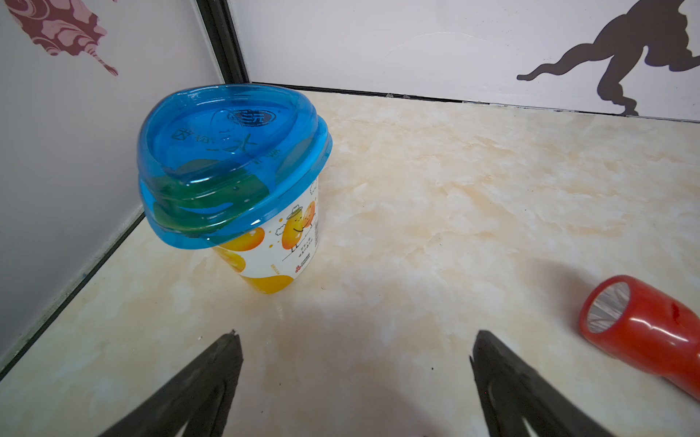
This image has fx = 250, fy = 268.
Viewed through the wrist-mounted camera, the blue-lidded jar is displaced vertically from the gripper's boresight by 0.062 meters up.
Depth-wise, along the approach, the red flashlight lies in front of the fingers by 0.032 meters.
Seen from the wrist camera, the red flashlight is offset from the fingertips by 0.154 meters to the right.
